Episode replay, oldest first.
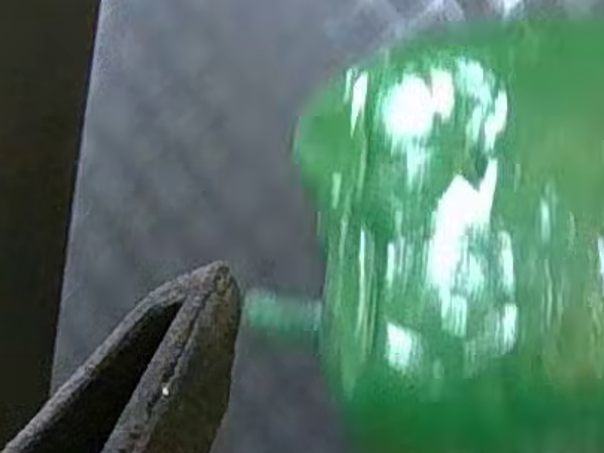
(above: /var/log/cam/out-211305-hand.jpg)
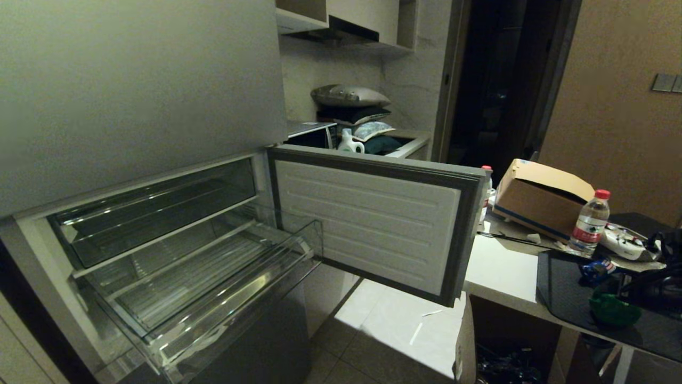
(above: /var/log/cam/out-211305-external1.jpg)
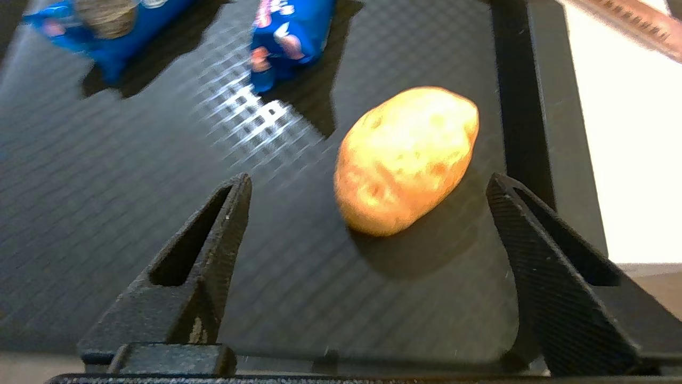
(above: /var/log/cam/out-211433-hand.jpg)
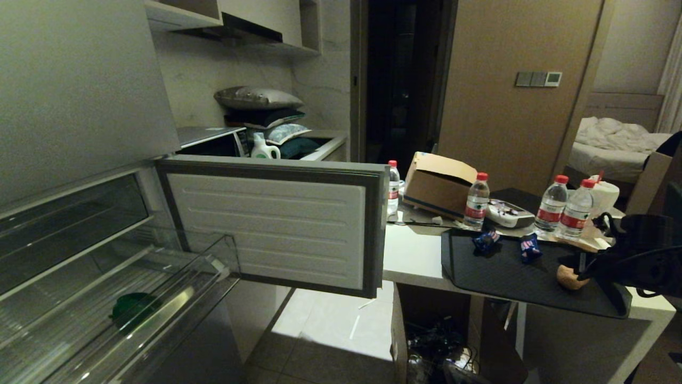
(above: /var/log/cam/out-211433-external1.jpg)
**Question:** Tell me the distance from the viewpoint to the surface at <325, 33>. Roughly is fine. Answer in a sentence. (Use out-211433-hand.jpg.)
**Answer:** Relative to the camera, the surface at <325, 33> sits at a depth of 22 centimeters.

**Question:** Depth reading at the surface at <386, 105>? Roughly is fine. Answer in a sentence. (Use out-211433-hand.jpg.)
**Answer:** Along the camera's viewing axis, the surface at <386, 105> is 18 centimeters out.

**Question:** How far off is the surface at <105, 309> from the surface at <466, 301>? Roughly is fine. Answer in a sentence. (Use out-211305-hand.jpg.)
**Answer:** The distance separating the surface at <466, 301> and the surface at <105, 309> is roughly 11 centimeters.

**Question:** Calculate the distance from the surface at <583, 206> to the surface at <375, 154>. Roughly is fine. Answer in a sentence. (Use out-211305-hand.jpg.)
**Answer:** The surface at <583, 206> and the surface at <375, 154> are 3 centimeters apart.

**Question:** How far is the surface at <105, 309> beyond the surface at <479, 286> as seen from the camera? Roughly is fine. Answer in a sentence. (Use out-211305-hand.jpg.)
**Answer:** The front-to-back separation from the surface at <479, 286> back to the surface at <105, 309> is 9 centimeters.

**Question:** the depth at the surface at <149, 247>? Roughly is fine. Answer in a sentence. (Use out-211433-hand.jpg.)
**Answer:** The range from the camera to the surface at <149, 247> is 20 centimeters.

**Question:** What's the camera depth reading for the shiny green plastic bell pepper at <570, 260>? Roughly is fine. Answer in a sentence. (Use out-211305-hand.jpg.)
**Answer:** The shiny green plastic bell pepper at <570, 260> is at a depth of 12 centimeters.

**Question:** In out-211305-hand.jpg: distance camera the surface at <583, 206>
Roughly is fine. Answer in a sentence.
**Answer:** The surface at <583, 206> is at a depth of 12 centimeters.

